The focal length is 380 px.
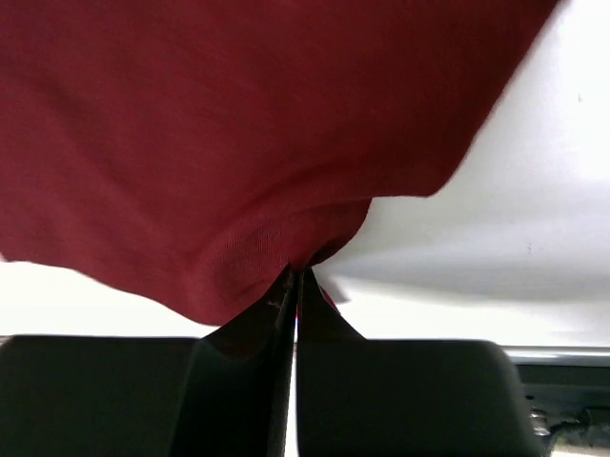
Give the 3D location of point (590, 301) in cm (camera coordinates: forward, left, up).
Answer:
(13.9, -10.4, -2.8)

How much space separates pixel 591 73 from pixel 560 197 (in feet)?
0.123

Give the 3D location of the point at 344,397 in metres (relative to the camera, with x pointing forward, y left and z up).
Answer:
(0.031, -0.003, -0.014)

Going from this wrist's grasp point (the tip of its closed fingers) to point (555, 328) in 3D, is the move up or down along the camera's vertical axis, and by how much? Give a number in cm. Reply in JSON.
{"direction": "down", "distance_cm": 2.4}

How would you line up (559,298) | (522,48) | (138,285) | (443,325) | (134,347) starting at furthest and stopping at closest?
1. (138,285)
2. (443,325)
3. (559,298)
4. (522,48)
5. (134,347)

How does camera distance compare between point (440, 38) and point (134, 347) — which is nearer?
point (134, 347)

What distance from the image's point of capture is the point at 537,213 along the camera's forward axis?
0.378 feet

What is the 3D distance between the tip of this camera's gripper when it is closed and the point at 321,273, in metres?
0.012

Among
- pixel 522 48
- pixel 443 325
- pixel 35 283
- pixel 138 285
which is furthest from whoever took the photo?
pixel 35 283

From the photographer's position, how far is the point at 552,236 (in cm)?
12.1

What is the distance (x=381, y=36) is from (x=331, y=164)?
0.039 meters

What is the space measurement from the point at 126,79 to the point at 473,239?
0.406 ft

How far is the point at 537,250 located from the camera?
0.126 metres

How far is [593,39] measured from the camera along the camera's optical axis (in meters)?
0.080

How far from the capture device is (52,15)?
0.345 ft

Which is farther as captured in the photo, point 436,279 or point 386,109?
point 436,279

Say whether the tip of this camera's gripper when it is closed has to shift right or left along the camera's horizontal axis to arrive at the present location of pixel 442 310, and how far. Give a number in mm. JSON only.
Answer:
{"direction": "right", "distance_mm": 61}

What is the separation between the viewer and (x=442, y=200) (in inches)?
4.65

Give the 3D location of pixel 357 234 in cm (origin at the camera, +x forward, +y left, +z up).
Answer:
(13.6, -1.6, -0.3)

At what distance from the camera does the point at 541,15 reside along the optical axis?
0.259 feet

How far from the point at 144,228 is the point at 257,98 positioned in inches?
3.29

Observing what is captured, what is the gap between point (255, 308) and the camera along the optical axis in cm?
9.8

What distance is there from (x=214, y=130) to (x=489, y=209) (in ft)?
0.297

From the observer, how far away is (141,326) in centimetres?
23.0

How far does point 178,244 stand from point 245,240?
1.43 inches

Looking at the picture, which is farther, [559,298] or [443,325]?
[443,325]

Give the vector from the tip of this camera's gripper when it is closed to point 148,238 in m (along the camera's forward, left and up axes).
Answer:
(0.013, 0.066, 0.014)
